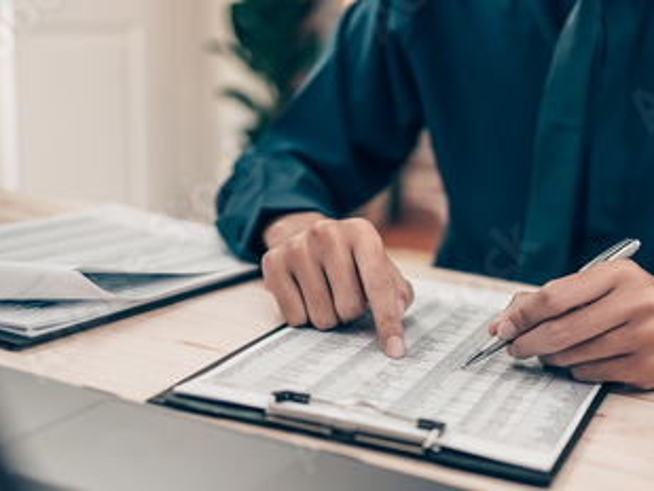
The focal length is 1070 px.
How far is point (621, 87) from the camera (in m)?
0.950
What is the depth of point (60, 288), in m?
0.709
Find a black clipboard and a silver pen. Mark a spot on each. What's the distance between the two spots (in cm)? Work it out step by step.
Black clipboard: at (369, 441), depth ~ 57.0 cm
Silver pen: at (602, 257), depth ~ 71.0 cm
Difference across the image ~ 18.2 cm
Depth difference = 71.0 - 57.0 = 14.0 cm
Straight-line distance = sqrt(difference across the image**2 + depth difference**2) = sqrt(18.2**2 + 14.0**2) = 23.0 cm
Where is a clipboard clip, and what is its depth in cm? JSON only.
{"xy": [354, 422], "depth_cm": 57.0}
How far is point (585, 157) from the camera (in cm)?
97.8
